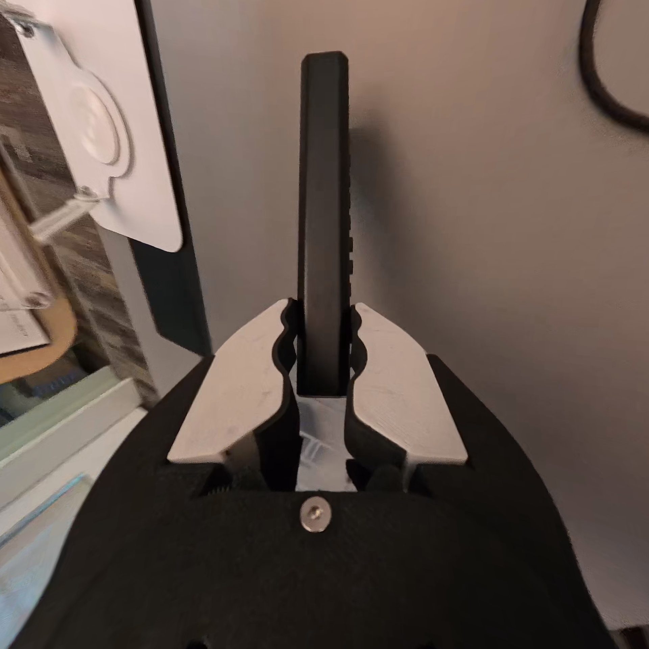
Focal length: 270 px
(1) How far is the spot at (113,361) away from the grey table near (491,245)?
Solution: 138.7 inches
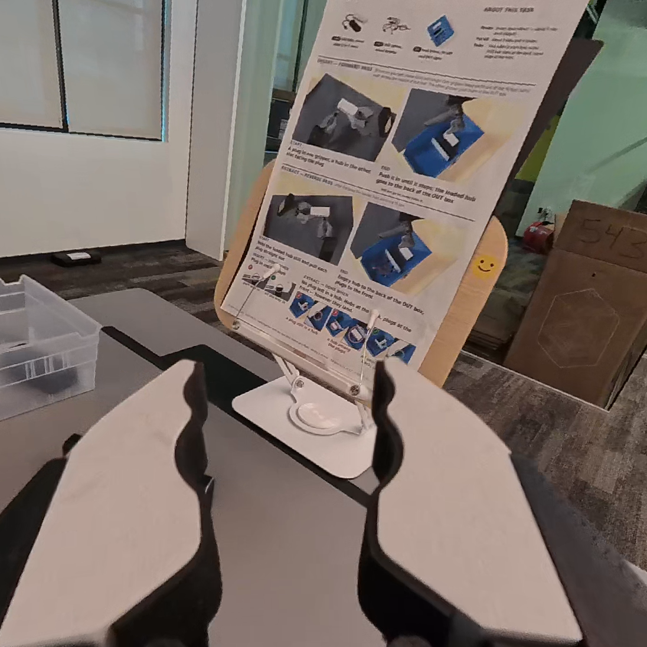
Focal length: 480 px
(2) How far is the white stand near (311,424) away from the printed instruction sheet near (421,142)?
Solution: 14.9 inches
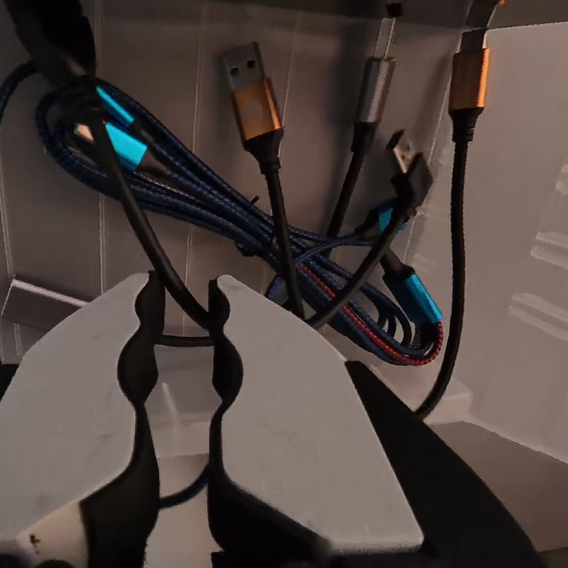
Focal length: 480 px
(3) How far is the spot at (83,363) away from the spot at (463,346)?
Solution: 6.9 inches
